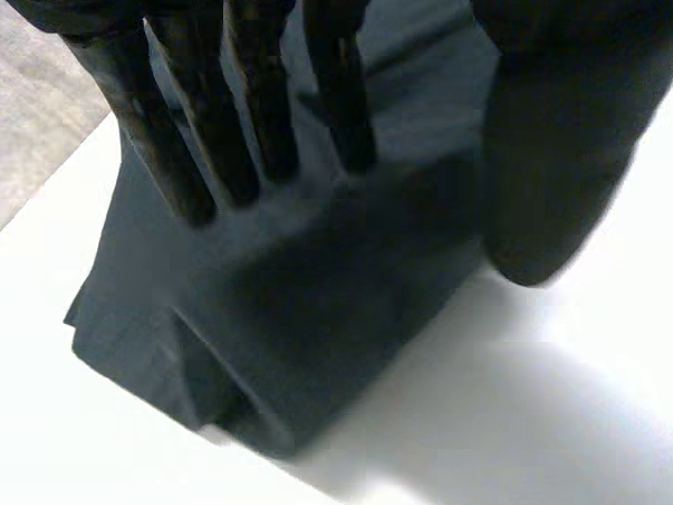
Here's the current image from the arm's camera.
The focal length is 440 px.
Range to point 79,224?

0.426 metres

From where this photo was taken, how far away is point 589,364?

0.152 metres

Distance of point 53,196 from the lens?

0.569 metres

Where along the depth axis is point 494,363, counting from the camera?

0.164 metres

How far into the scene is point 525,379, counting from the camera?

0.157 metres

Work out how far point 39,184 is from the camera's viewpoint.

0.650 metres

